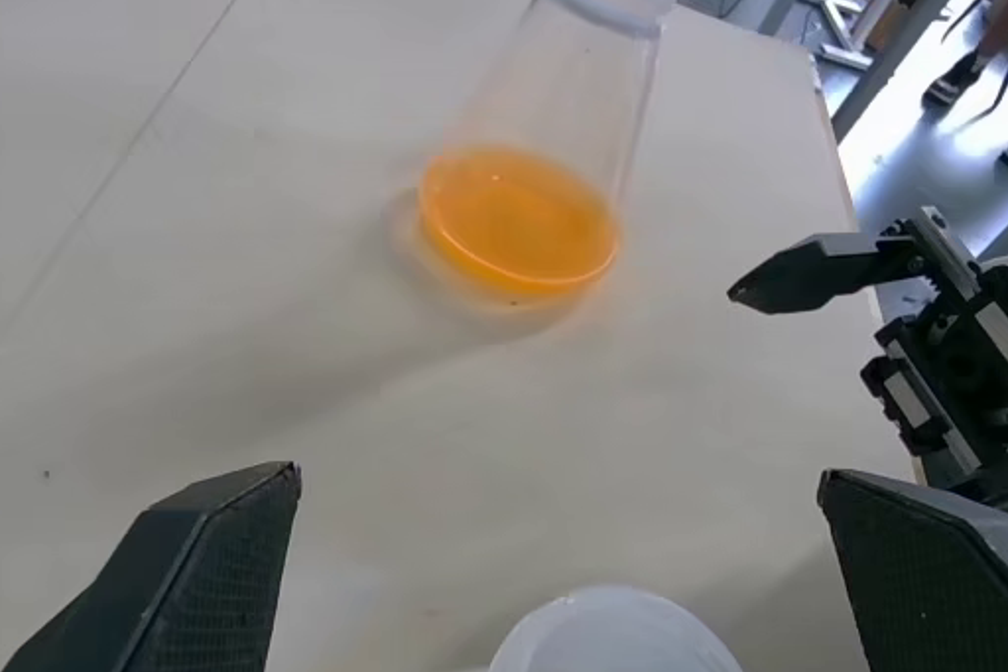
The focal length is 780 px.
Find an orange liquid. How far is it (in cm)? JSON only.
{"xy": [542, 231], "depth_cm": 38.0}
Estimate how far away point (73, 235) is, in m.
0.30
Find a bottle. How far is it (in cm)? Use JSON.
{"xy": [520, 188], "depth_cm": 39.2}
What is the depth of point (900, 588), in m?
0.08
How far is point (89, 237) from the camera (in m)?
0.31
